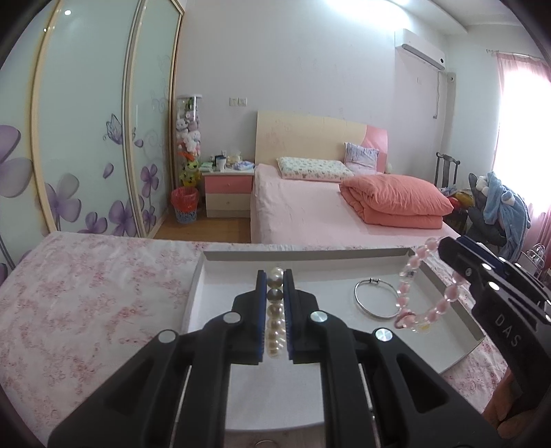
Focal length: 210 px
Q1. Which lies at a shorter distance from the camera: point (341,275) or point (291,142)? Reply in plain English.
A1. Point (341,275) is closest.

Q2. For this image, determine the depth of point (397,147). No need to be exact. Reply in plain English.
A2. Roughly 7 feet from the viewpoint.

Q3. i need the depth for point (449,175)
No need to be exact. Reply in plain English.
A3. Roughly 6 feet from the viewpoint.

